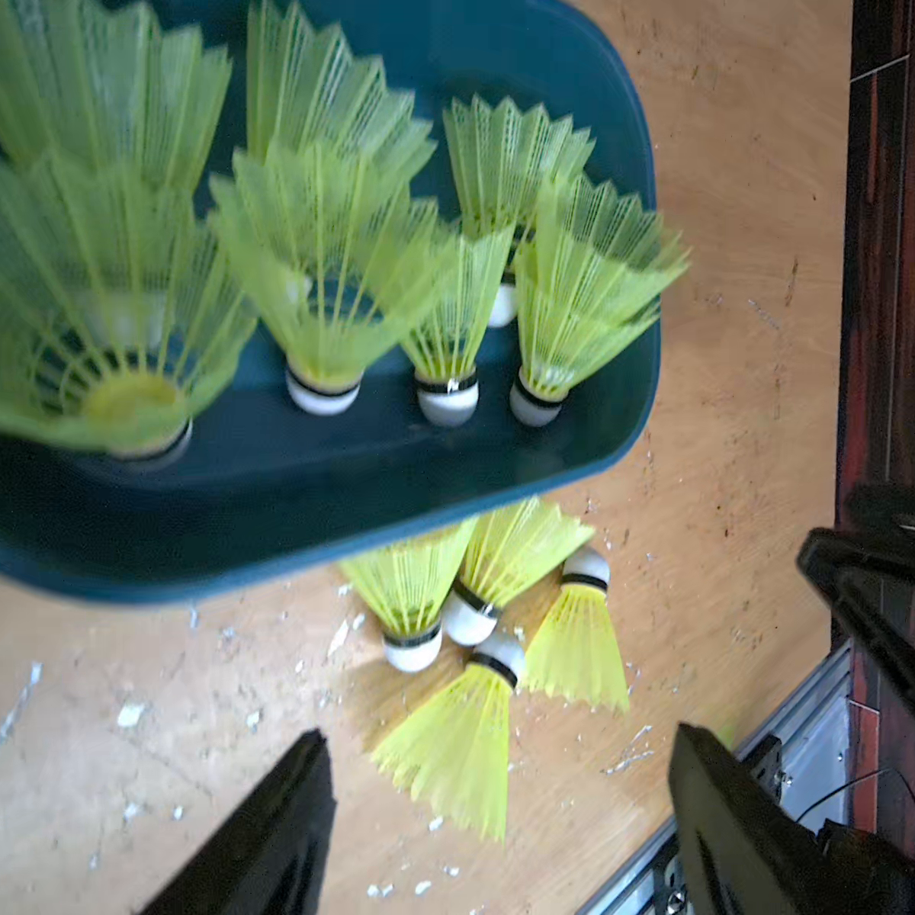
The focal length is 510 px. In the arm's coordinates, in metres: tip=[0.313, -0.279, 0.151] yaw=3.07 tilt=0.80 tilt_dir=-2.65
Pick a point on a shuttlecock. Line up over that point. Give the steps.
Shuttlecock: pixel (524, 535)
Where the gripper would land: (256, 579)
Offset right in the picture: about 0.105 m
Offset up in the picture: about 0.007 m
Picture right, in the arm's axes = (cos(yaw), sin(yaw)) = (cos(3.07), sin(3.07)) = (-0.997, 0.072)
Picture up, in the arm's axes = (-sin(yaw), cos(yaw)) = (-0.072, -0.997)
Move = offset right * picture right + offset up * picture up = 0.105 * (-0.997, 0.072) + 0.007 * (-0.072, -0.997) = (-0.105, 0.001) m
Goal = tip + move = (0.313, -0.279) + (-0.105, 0.001) = (0.208, -0.278) m
Distance to move = sqrt((-0.105)^2 + 0.001^2) = 0.105 m
Already lined up (within 0.02 m)? 0.105 >= 0.02, so no
